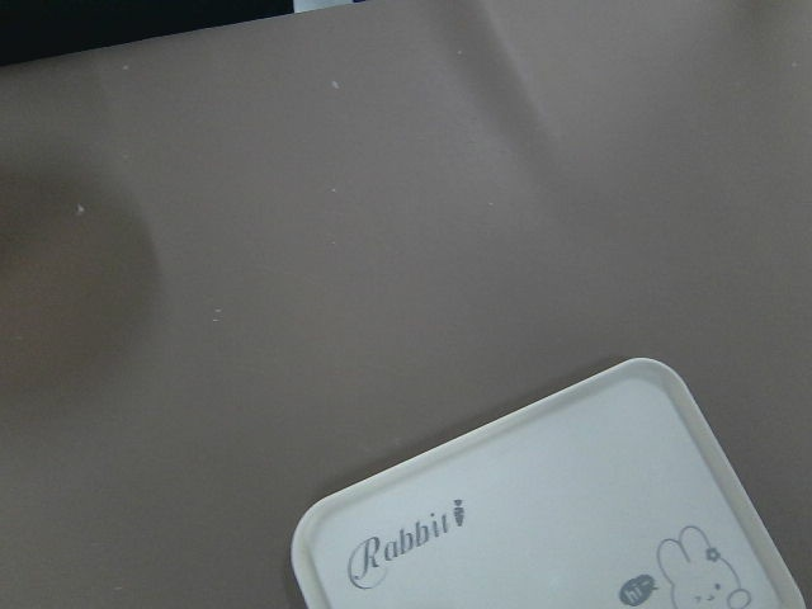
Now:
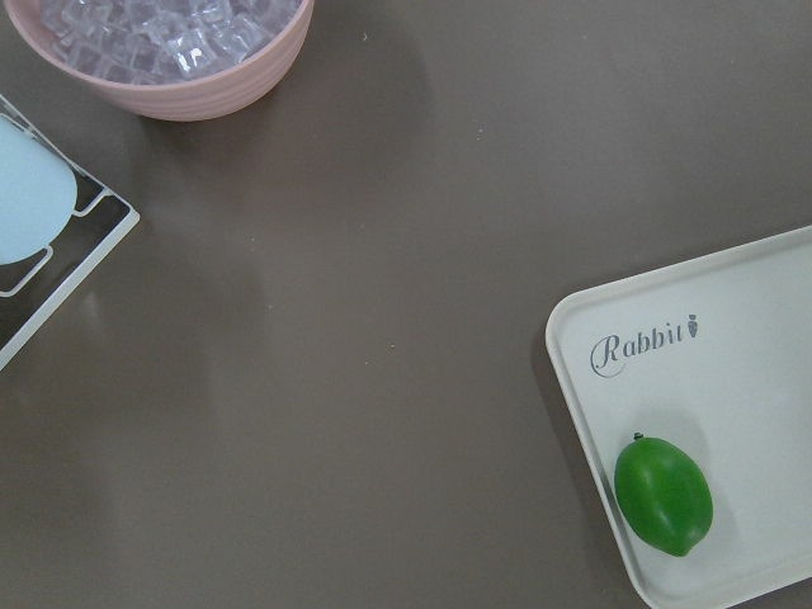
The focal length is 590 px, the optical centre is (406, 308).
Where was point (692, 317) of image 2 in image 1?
[457, 503]
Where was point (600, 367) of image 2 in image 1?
[360, 577]
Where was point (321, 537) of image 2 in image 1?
out of view
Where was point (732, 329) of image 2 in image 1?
[502, 509]
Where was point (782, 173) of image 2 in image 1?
[548, 323]
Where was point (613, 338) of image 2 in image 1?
[373, 540]
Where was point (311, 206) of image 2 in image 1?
[12, 427]
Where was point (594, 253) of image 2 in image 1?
[350, 441]
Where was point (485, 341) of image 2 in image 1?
[226, 568]
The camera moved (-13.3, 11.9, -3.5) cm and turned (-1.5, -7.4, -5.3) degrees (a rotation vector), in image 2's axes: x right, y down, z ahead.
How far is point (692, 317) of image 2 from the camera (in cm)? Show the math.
In image 1: (457, 503)
Lens distortion: small
With the camera's turn undone = (457, 503) rotated by (1.5, 7.4, 5.3) degrees = (516, 497)
Parallax in y = 497 − 317 = 180 px
Pixels from centre = 497 − 308 = 189 px
Depth = (focal length × move down − pixels from centre × move ahead) / parallax = (590 × 11.9 − 189 × (-3.5)) / 180 = (7021 − (-661.5)) / 180 = 7682.5 / 180 = 42.7 cm
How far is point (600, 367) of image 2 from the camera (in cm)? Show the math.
In image 1: (360, 577)
Lens distortion: small
With the camera's turn undone = (360, 577) rotated by (1.5, 7.4, 5.3) degrees = (413, 556)
Parallax in y = 556 − 367 = 189 px
Pixels from centre = 556 − 308 = 248 px
Depth = (focal length × move down − pixels from centre × move ahead) / parallax = (590 × 11.9 − 248 × (-3.5)) / 189 = (7021 − (-868)) / 189 = 7889 / 189 = 41.7 cm
